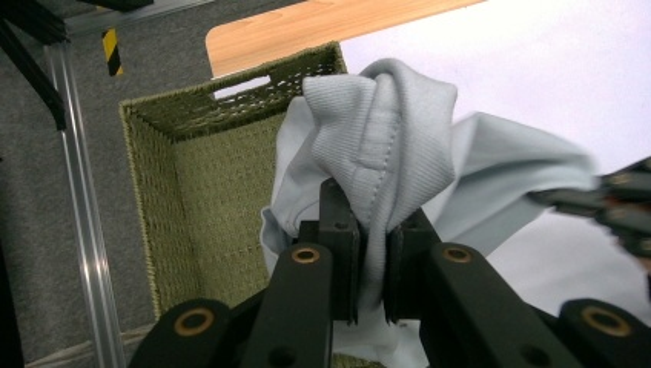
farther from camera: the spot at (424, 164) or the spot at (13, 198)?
In this photo, of the spot at (424, 164) and the spot at (13, 198), the more distant one is the spot at (13, 198).
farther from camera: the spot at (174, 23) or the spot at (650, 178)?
In this photo, of the spot at (174, 23) and the spot at (650, 178), the more distant one is the spot at (174, 23).
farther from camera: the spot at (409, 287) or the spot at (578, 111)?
In this photo, of the spot at (409, 287) and the spot at (578, 111), the more distant one is the spot at (578, 111).
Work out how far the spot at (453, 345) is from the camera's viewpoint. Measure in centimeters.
The spot at (453, 345) appears at a camera distance of 6.1 cm.
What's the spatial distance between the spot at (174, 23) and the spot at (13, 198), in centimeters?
The Euclidean distance from the spot at (174, 23) to the spot at (13, 198) measures 87.8 cm.
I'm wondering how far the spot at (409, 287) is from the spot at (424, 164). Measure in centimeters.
Taking depth into account, the spot at (424, 164) and the spot at (409, 287) are 3.0 cm apart.
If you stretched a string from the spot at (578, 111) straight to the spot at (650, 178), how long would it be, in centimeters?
In the real scene, the spot at (578, 111) and the spot at (650, 178) are separated by 32.8 cm, point to point.
